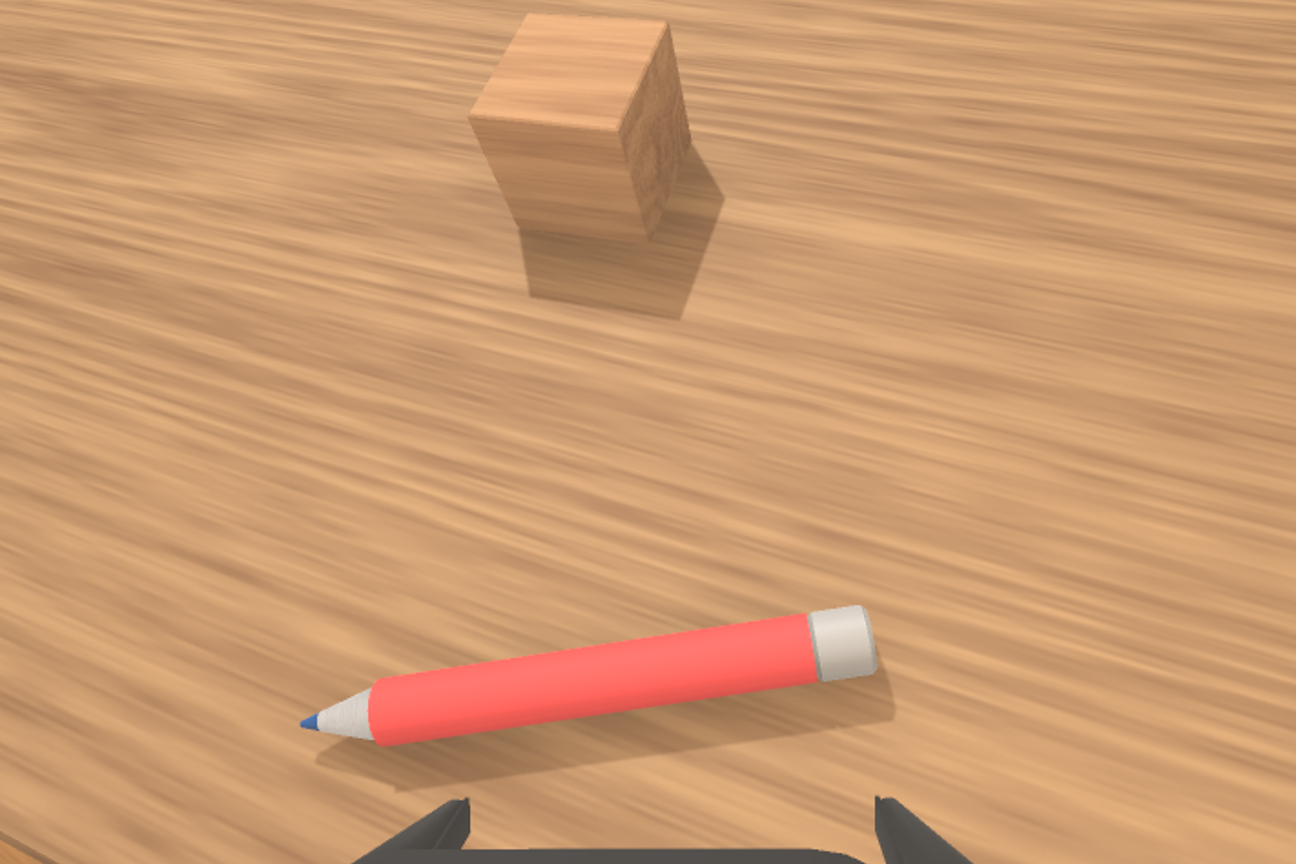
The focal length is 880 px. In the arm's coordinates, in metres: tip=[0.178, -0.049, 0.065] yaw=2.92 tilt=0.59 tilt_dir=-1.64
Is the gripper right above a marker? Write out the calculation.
Marker: at (607, 678)
Where the gripper would land: (714, 846)
Error right in the picture ~ -0.020 m
Error up in the picture ~ 0.031 m
Picture right, in the arm's axes = (cos(yaw), sin(yaw)) = (cos(2.92), sin(2.92)) = (-0.976, 0.220)
Picture up, in the arm's axes = (-sin(yaw), cos(yaw)) = (-0.220, -0.976)
Move = error right * picture right + error up * picture up = -0.020 * (-0.976, 0.220) + 0.031 * (-0.220, -0.976) = (0.013, -0.035) m
New position = tip + move = (0.178, -0.049) + (0.013, -0.035) = (0.191, -0.084) m
Length of the move = sqrt(0.013**2 + (-0.035)**2) = 0.037 m
Lined up (within 0.02 m)? 0.037 >= 0.02, so no
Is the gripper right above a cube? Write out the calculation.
Cube: at (586, 124)
Where the gripper would land: (714, 846)
Error right in the picture ~ -0.027 m
Error up in the picture ~ 0.166 m
Picture right, in the arm's axes = (cos(yaw), sin(yaw)) = (cos(2.92), sin(2.92)) = (-0.976, 0.220)
Picture up, in the arm's axes = (-sin(yaw), cos(yaw)) = (-0.220, -0.976)
Move = error right * picture right + error up * picture up = -0.027 * (-0.976, 0.220) + 0.166 * (-0.220, -0.976) = (-0.010, -0.168) m
New position = tip + move = (0.178, -0.049) + (-0.010, -0.168) = (0.168, -0.217) m
Length of the move = sqrt((-0.010)**2 + (-0.168)**2) = 0.168 m
Lined up (within 0.02 m)? 0.168 >= 0.02, so no
